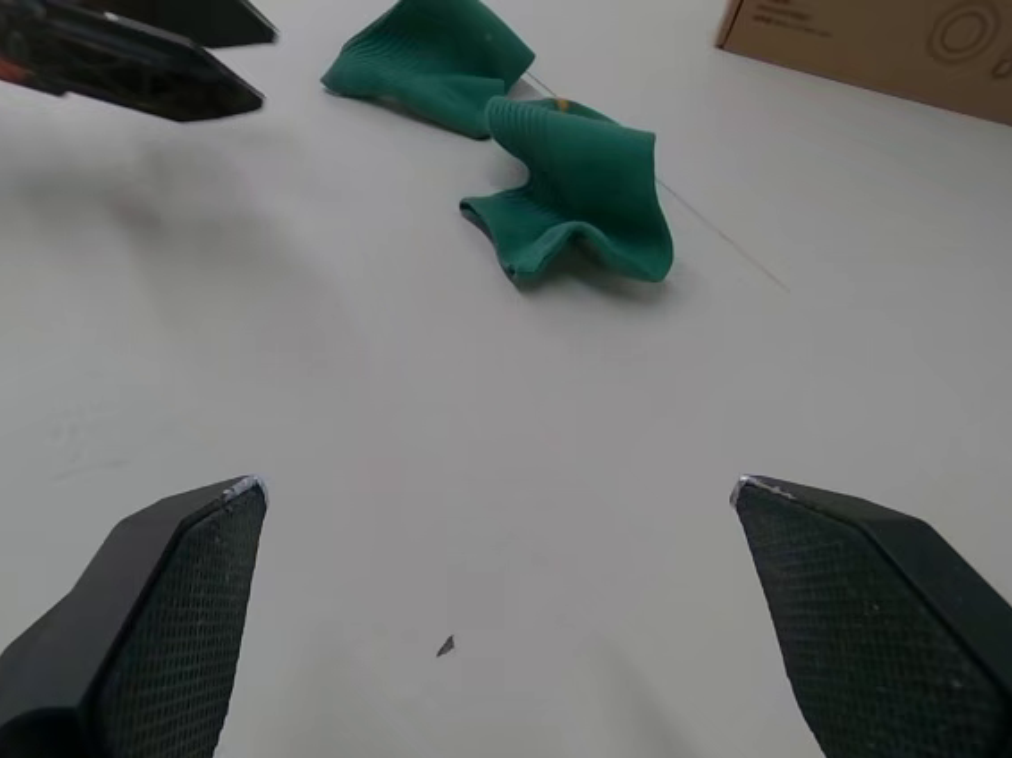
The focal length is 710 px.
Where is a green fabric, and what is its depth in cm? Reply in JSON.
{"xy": [440, 58], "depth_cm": 41.7}
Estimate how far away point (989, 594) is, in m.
0.065
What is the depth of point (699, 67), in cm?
51.4
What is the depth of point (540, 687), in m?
0.185
